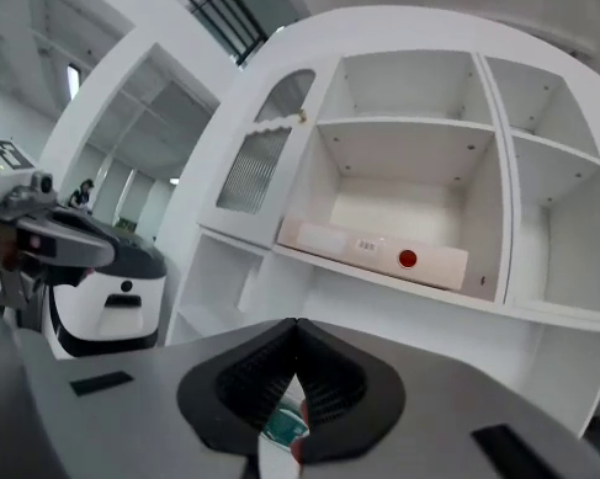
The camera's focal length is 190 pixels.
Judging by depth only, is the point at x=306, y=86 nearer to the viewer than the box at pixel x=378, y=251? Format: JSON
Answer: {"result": false}
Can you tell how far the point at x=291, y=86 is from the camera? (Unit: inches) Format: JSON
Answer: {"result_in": 19.4}
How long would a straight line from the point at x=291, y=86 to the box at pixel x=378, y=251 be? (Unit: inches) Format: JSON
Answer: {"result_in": 22.6}
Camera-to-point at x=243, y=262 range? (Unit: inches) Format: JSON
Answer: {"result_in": 26.2}
